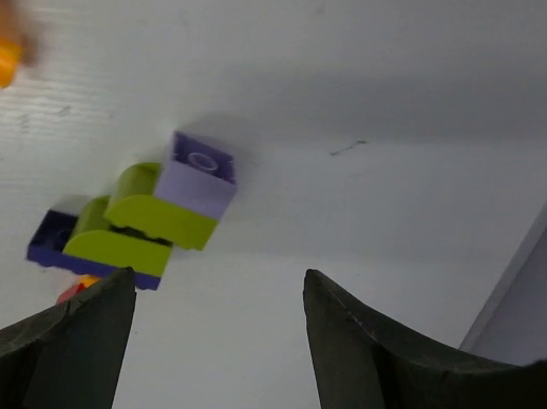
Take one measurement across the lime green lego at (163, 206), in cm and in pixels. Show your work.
True span ~ 4.9 cm
Endpoints: (116, 185), (213, 229)
Span in the image = sqrt((213 - 116)**2 + (229 - 185)**2) = 107 px
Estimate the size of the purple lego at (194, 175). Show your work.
True span ~ 3.2 cm
Endpoints: (163, 163), (235, 191)
Span in the image = sqrt((235 - 163)**2 + (191 - 163)**2) = 77 px
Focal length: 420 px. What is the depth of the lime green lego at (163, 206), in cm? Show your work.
Distance = focal length * true span / span in the image = 420 * 4.9 / 107 = 19.2 cm
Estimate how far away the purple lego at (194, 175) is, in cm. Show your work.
Distance = focal length * true span / span in the image = 420 * 3.2 / 77 = 17.5 cm
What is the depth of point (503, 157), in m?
0.207
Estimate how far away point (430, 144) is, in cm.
20.1
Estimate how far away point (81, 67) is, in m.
0.172
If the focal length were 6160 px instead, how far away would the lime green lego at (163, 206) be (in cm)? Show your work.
Distance = focal length * true span / span in the image = 6160 * 4.9 / 107 = 282.1 cm
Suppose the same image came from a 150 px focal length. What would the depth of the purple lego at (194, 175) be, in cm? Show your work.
Distance = focal length * true span / span in the image = 150 * 3.2 / 77 = 6.2 cm
